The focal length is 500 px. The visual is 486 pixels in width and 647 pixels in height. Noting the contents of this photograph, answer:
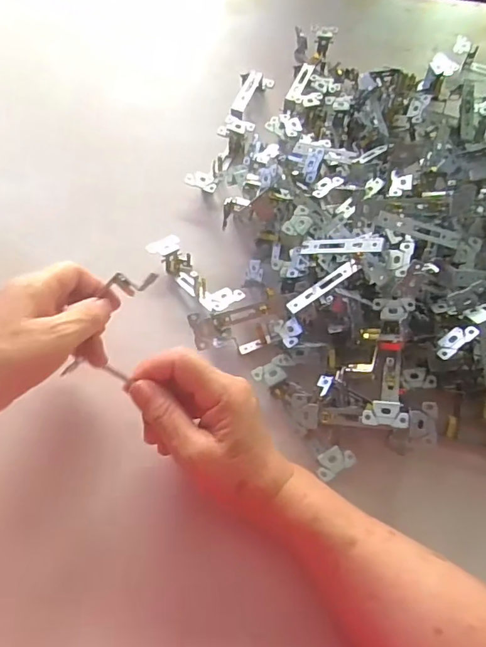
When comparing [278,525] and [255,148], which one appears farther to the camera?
[255,148]

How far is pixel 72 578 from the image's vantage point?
1.220ft

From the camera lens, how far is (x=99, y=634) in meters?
0.356

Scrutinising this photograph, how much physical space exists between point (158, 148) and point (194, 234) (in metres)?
0.139

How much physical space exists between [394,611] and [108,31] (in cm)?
77.9

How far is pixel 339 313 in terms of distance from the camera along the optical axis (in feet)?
1.398

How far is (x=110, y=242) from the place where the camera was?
0.499 m

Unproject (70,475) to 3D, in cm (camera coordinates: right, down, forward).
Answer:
(-13.8, 12.1, 39.6)

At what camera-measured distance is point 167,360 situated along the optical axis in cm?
34.0

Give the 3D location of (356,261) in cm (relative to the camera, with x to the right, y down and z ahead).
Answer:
(9.4, -5.2, 41.4)

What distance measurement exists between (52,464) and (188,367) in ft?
0.506

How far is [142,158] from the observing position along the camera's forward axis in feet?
1.847

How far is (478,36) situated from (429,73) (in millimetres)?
138

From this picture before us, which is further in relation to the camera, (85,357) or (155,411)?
(85,357)

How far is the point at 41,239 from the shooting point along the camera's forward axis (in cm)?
50.3

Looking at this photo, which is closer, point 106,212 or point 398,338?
point 398,338

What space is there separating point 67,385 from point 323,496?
0.224 meters

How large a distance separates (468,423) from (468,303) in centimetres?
10.6

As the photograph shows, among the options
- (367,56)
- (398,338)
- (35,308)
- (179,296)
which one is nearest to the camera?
(35,308)

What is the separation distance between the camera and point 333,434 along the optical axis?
1.331ft

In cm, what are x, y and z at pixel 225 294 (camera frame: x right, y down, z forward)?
(-1.5, -2.5, 43.2)

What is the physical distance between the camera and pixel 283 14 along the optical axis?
2.198 feet

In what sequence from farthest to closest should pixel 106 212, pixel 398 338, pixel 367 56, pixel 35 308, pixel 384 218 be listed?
pixel 367 56 > pixel 106 212 > pixel 384 218 > pixel 398 338 > pixel 35 308
